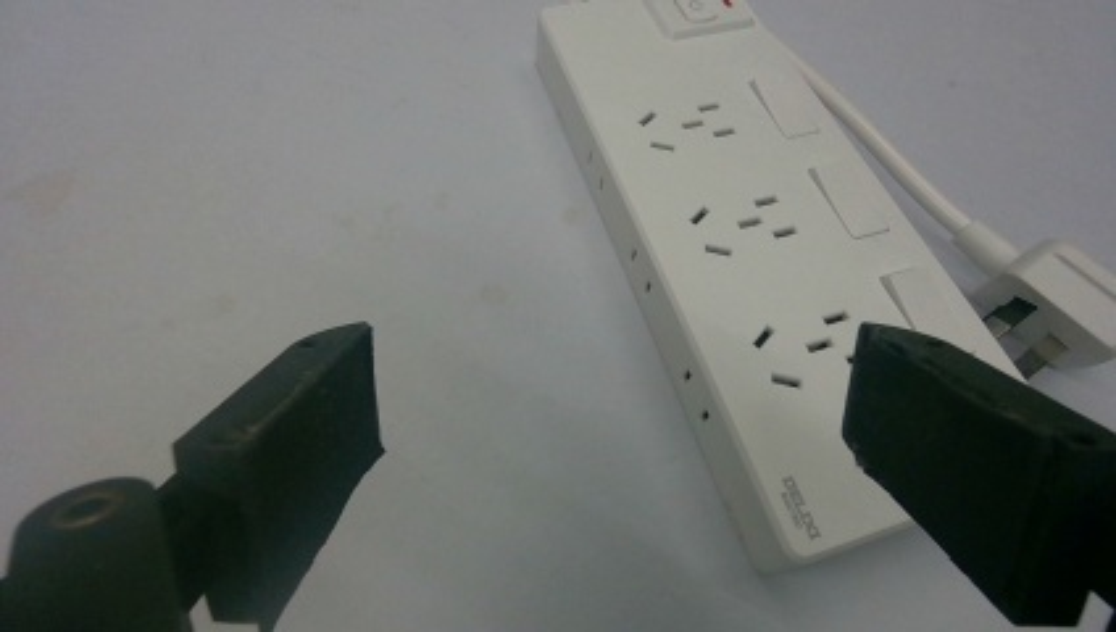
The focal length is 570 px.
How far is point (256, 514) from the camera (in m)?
0.06
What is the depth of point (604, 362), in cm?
18.1
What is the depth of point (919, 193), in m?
0.19
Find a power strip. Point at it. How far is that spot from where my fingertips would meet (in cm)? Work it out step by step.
Where the fingertips would meet: at (602, 348), depth: about 11.2 cm
Power strip: at (772, 251), depth: about 17.3 cm
Forward = object depth - fingertip depth = 17.3 - 11.2 = 6.1 cm
Right of the fingertips: about 5.6 cm
Down from the fingertips: about -2.6 cm
Distance = sqrt(forward^2 + right^2 + down^2) = sqrt(6.1^2 + 5.6^2 + (-2.6)^2) = 8.7 cm
